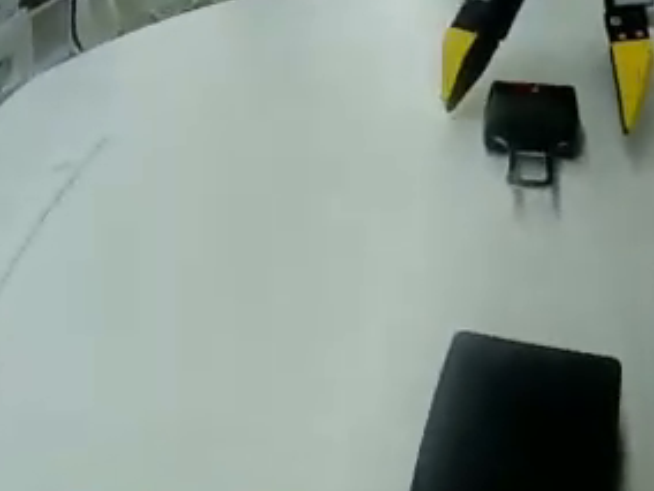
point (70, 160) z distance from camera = 0.40 metres
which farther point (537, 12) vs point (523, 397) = point (537, 12)
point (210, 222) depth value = 0.26 metres
